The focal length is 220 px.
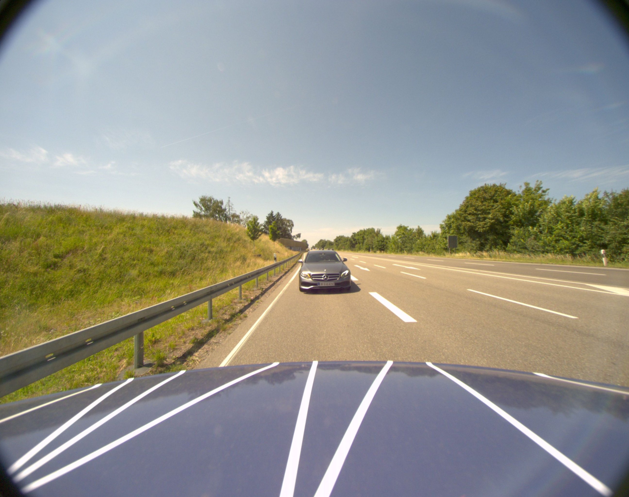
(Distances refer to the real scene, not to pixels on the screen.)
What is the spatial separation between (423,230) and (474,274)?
40.3 m

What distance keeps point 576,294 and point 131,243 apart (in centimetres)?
2553

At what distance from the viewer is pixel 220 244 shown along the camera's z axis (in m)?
23.8

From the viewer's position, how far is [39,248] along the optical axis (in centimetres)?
1354

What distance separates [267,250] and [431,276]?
83.3 ft

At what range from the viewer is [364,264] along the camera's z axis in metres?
20.9

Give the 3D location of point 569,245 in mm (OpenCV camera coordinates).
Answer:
(20847, -405, 18147)

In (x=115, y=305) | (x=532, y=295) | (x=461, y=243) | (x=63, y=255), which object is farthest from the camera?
(x=461, y=243)

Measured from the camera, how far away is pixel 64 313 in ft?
35.3

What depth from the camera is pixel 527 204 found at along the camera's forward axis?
22142mm

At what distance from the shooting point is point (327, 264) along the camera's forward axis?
356 inches

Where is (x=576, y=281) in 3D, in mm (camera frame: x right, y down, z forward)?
(11226, 1304, 9501)

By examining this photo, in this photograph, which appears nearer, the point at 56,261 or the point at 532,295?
the point at 532,295

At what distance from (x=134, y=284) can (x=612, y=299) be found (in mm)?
21843

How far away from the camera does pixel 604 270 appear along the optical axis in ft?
40.8

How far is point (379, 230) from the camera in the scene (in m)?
71.0

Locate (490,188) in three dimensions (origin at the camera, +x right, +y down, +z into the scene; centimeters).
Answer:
(2082, -739, 2625)

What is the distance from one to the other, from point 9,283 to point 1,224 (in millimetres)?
6583

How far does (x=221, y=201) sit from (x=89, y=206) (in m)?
51.0

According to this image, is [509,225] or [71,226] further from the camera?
[509,225]

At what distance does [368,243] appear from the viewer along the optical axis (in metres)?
74.9

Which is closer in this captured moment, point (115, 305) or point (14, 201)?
point (115, 305)

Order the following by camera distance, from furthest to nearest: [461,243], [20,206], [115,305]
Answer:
1. [461,243]
2. [20,206]
3. [115,305]
